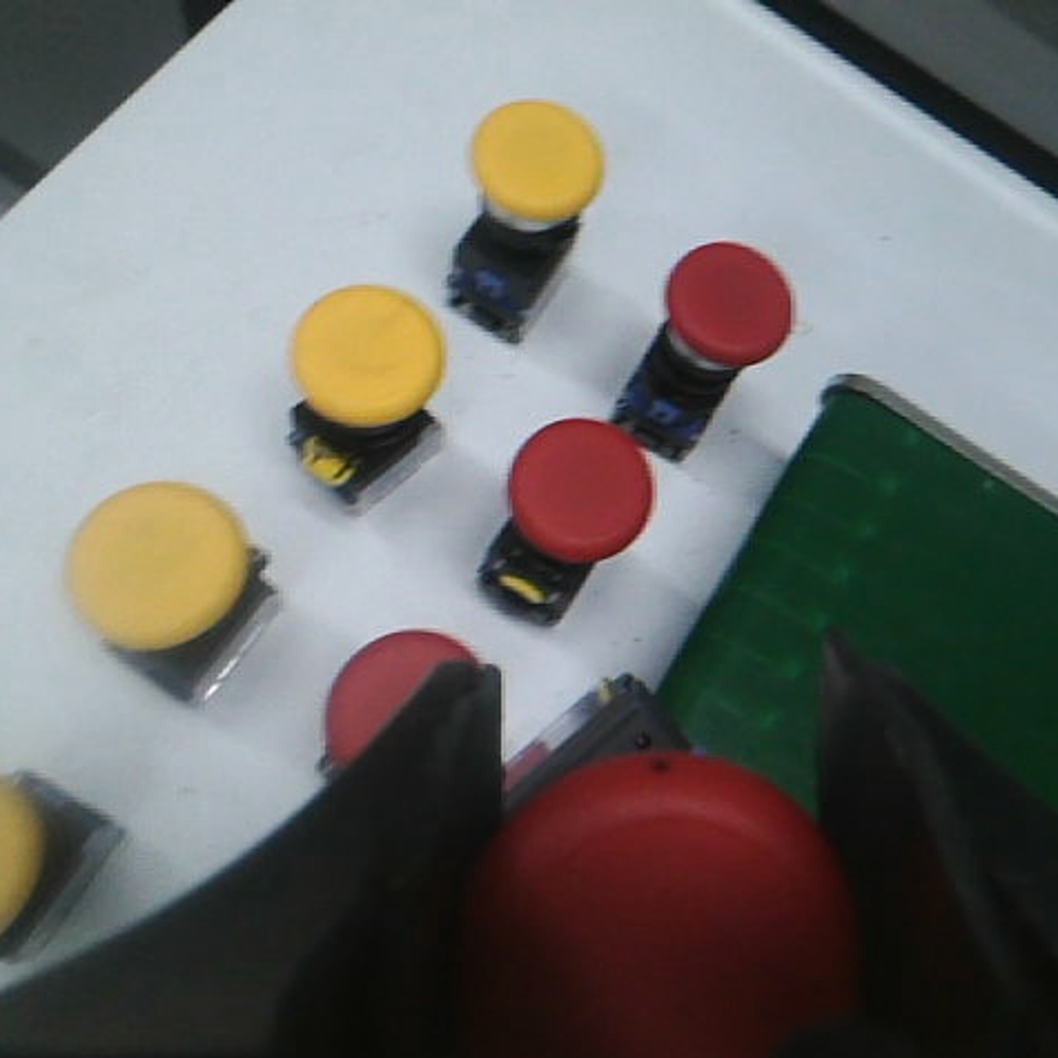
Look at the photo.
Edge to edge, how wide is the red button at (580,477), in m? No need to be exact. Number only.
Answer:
0.04
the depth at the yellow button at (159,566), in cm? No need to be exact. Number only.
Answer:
25
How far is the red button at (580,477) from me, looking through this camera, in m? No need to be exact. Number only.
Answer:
0.28
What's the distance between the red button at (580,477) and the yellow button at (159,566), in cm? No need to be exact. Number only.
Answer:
10
